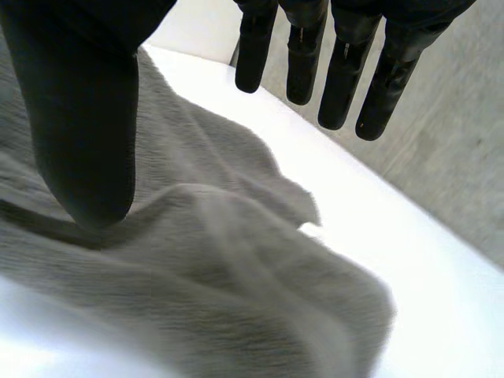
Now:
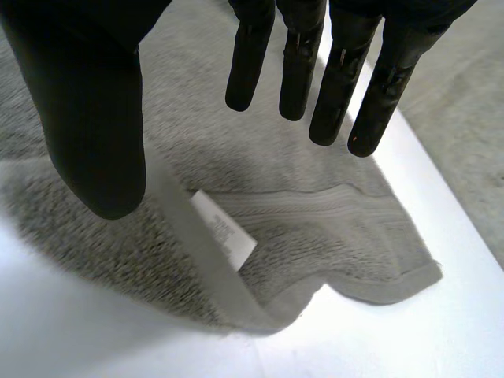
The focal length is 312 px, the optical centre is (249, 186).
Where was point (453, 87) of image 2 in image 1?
[422, 143]
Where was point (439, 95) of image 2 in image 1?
[411, 153]
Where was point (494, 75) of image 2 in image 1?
[455, 125]
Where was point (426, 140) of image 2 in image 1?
[417, 198]
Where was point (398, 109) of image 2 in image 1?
[377, 175]
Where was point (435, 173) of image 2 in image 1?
[442, 230]
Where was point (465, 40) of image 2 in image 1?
[413, 101]
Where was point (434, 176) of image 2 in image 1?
[442, 234]
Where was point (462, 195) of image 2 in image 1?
[478, 244]
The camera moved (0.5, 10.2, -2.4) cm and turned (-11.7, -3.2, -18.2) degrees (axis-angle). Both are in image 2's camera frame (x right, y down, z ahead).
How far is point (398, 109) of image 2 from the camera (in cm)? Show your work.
In image 1: (377, 175)
Lens distortion: small
Without the rotation = (377, 175) rotated by (11.7, 3.2, 18.2) degrees = (407, 156)
Disparity in y = 156 - 109 = 47 px
Pixels from centre = 156 - 186 = -30 px
Depth = (focal length * move down - pixels from centre * move ahead) / disparity = (312 * 10.2 - (-30) * (-2.4)) / 47 = (3182.4 - 72) / 47 = 3110.4 / 47 = 66.2 cm
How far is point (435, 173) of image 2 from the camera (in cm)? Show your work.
In image 1: (442, 230)
Lens distortion: small
Without the rotation = (442, 230) rotated by (11.7, 3.2, 18.2) degrees = (447, 229)
Disparity in y = 229 - 173 = 56 px
Pixels from centre = 229 - 186 = 43 px
Depth = (focal length * move down - pixels from centre * move ahead) / disparity = (312 * 10.2 - 43 * (-2.4)) / 56 = (3182.4 - (-103.2)) / 56 = 3285.6 / 56 = 58.7 cm
